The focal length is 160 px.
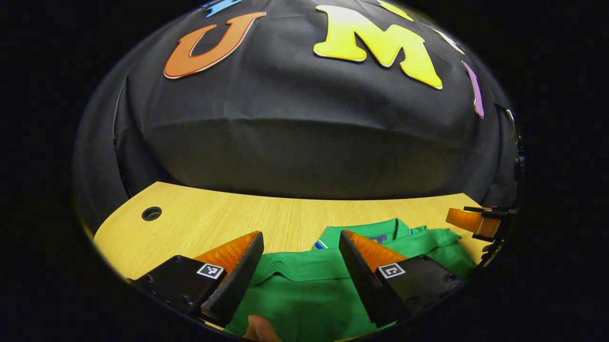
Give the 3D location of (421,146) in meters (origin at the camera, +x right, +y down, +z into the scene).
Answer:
(0.257, -0.065, 0.253)

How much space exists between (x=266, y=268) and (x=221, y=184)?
0.228m

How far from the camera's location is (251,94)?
0.747 ft

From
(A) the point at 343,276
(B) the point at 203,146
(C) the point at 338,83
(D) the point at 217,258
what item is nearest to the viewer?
(D) the point at 217,258

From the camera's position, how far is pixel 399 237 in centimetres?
17.4

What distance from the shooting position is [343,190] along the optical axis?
30.4 cm

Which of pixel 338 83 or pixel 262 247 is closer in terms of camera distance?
pixel 262 247

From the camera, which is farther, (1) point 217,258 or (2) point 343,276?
(2) point 343,276

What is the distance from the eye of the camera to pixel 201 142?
0.838 ft

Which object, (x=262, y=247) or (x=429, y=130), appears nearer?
(x=262, y=247)

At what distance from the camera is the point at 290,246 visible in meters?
0.177

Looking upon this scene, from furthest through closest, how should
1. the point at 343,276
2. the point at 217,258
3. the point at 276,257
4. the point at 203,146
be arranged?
1. the point at 203,146
2. the point at 276,257
3. the point at 343,276
4. the point at 217,258

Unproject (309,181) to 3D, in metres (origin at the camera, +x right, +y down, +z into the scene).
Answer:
(0.013, 0.018, 0.294)

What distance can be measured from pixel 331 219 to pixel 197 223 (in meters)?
0.223

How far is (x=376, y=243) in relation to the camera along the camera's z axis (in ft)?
0.362

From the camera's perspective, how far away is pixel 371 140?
25.9cm

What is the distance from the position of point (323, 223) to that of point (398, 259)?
15.3 centimetres

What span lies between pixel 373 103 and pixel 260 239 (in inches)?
11.66

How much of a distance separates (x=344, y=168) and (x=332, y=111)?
12.2 cm

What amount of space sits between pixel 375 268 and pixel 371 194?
0.256 m

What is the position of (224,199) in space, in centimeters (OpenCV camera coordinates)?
(-15.5, 6.0, 26.6)

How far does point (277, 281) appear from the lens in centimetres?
12.7

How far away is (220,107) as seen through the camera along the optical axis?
231 mm
